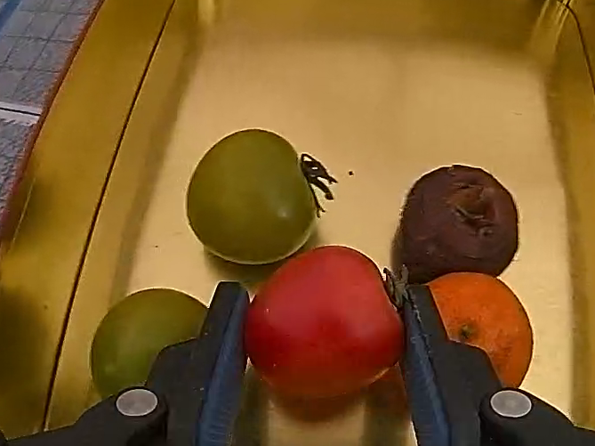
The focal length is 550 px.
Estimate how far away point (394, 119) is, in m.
0.190
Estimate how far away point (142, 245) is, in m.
0.163
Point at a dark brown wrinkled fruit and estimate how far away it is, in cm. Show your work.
Pixel: (458, 214)
Edges: (399, 223), (518, 223)
Size in the image = 518 − 399 = 119 px
True size ≈ 3.4 cm
Depth = focal length × true size / size in the image = 550 × 3.4 / 119 = 15.7 cm
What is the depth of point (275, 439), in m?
0.134
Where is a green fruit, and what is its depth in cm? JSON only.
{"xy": [141, 323], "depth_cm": 11.8}
